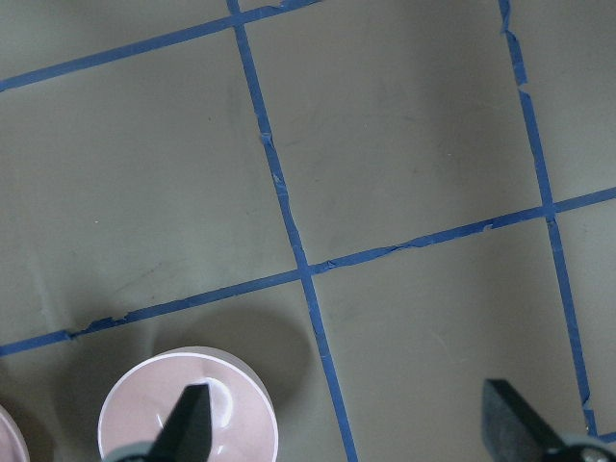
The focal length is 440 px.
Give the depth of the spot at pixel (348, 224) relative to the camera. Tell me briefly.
The depth is 41.7 cm.
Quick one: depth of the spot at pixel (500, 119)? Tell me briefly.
Roughly 40.7 cm from the viewpoint.
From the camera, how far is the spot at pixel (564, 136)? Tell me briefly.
It's about 40.8 cm away.
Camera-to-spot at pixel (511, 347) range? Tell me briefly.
Somewhere near 42.9 cm.
